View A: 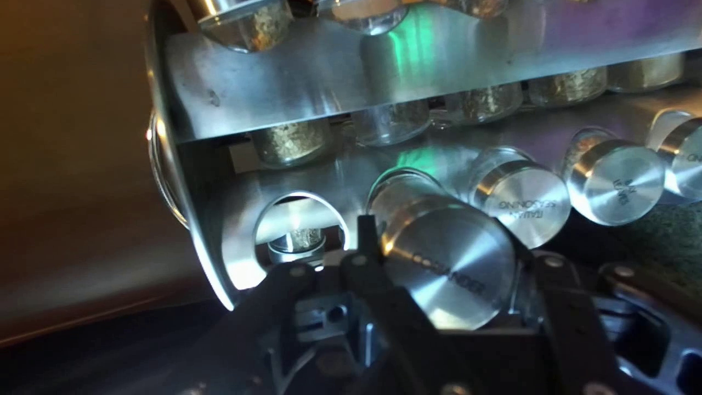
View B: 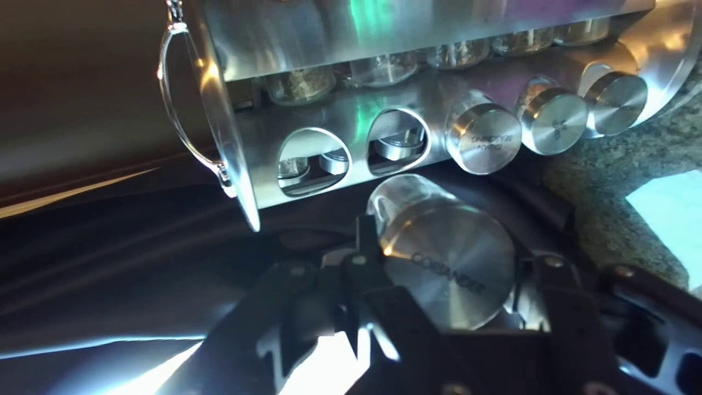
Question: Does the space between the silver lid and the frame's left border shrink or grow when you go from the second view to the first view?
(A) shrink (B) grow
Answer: B

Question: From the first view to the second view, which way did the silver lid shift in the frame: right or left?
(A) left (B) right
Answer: A

